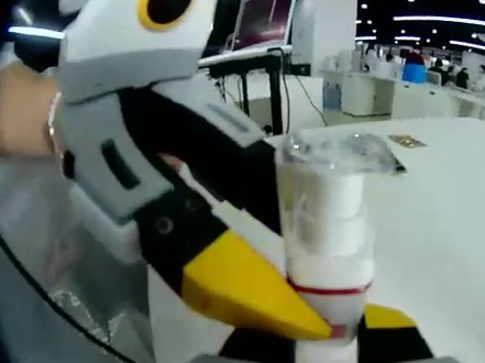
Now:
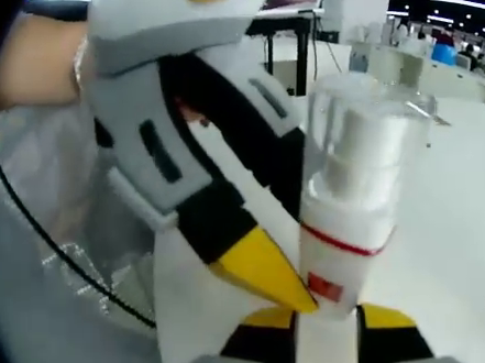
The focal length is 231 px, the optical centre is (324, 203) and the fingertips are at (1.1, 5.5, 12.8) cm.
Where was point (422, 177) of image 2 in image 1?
[402, 202]
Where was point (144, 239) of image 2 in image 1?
[135, 288]
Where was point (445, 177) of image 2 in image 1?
[425, 199]
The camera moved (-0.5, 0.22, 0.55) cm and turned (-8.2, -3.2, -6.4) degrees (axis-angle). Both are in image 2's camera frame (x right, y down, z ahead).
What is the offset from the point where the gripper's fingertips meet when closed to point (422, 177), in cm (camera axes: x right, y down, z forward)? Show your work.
Same point in image 1: (402, 202)
Lens distortion: small
Corrected for the turn = (402, 202) rotated by (8.2, 3.2, 6.4) degrees = (419, 178)
Shift in x = 419 - 422 = -3 px, too small to triangulate
Estimated depth ~ 23.9 cm
Right of the camera ~ 10.9 cm
Down from the camera ~ -2.8 cm
From the fingertips = (right, down, depth) - fingertips = (10.9, -2.8, 23.9) - (1.1, 5.5, 12.8) = (9.8, -8.3, 11.1) cm
Between the fingers? no
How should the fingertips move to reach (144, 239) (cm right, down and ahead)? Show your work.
Same point in image 1: (135, 288)
Lens distortion: too large to triangulate
Estimated depth ~ 15.0 cm
Right of the camera ~ -15.3 cm
Down from the camera ~ 3.1 cm
From the fingertips = (right, down, depth) - fingertips = (-15.3, 3.1, 15.0) - (1.1, 5.5, 12.8) = (-16.4, -2.4, 2.2) cm
Between the fingers? no
